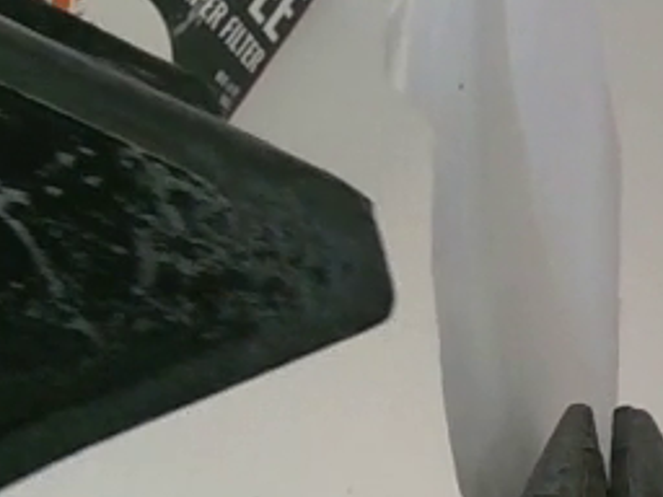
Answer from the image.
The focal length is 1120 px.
| the spot at (495,485) camera range | 145mm. |
| depth offset the spot at (182,27) relative to the spot at (42,216) | 359mm. |
| distance camera to the spot at (431,76) | 157mm. |
| spatial distance the spot at (539,317) to the spot at (565,187) | 19mm. |
| camera-to-spot at (565,187) distance | 153mm. |
| larger camera distance the spot at (539,317) or the spot at (81,120) | The spot at (539,317). |
